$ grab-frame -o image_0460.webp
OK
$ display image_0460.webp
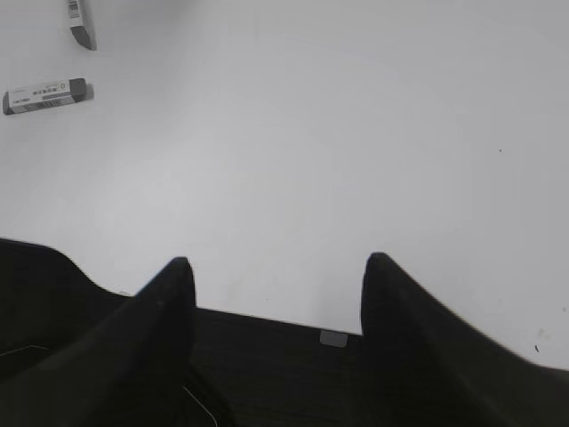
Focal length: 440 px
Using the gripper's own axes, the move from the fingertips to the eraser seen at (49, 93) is 17.1 cm to the left, 0.7 cm up and 24.0 cm forward.
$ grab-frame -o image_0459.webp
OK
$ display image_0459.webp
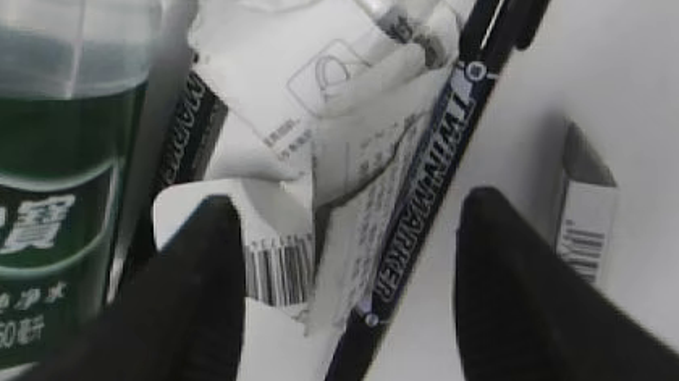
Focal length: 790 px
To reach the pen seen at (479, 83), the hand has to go right.
